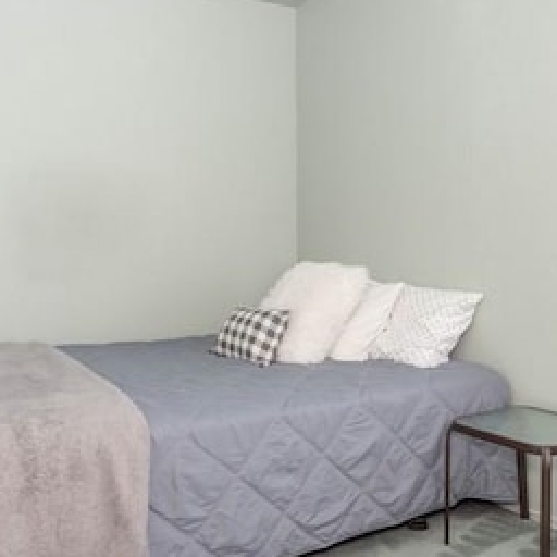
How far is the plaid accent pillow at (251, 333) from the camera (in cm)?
305.5
